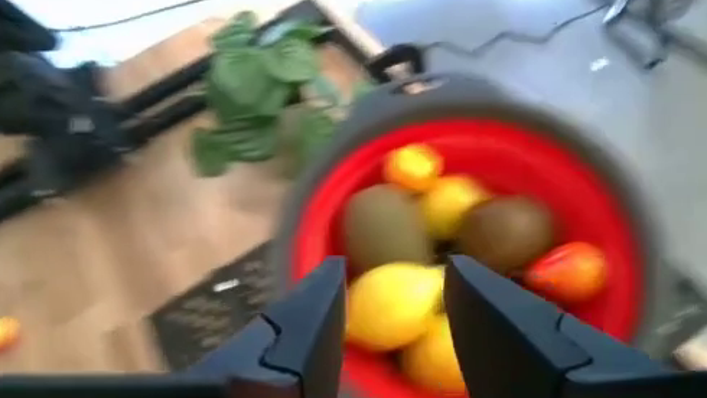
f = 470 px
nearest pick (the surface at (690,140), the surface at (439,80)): The surface at (439,80)
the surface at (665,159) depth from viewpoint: 142 cm
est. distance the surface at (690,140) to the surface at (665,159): 11 cm
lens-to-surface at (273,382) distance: 5 cm
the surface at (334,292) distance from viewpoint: 8 cm
